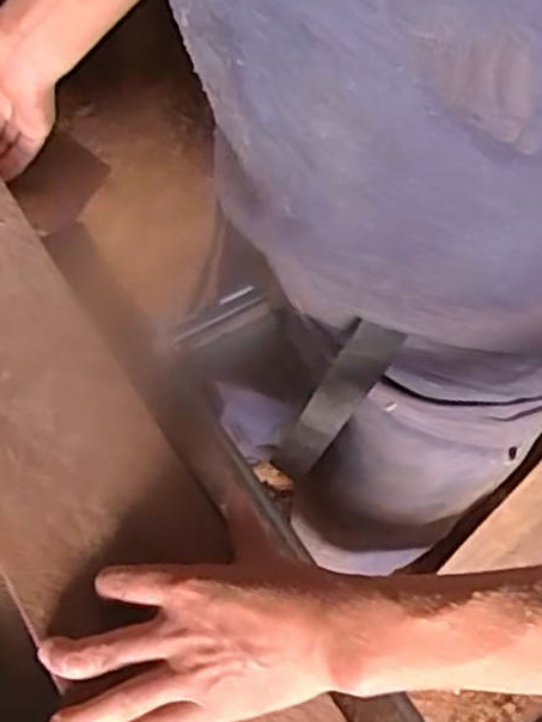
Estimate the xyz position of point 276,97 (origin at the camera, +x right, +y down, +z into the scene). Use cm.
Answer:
(0.1, -10.0, 31.7)

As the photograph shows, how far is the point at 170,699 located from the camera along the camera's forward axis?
40.7 cm

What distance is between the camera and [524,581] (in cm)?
34.6

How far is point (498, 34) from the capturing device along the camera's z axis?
232mm

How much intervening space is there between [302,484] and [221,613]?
1.021ft

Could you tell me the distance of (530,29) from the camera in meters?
0.225

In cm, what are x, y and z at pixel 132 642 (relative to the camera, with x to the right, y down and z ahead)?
(-7.8, 15.7, 42.5)

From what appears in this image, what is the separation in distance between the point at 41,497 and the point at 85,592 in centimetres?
6.9

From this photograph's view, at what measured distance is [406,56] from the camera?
26.0 cm

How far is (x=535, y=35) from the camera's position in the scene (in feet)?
0.740

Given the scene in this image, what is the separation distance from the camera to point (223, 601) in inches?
16.30

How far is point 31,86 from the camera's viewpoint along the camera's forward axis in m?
0.635

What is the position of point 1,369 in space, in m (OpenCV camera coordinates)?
(-0.186, 0.008, 0.541)

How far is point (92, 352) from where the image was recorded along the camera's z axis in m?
0.564

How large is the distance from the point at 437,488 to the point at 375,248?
0.331 m
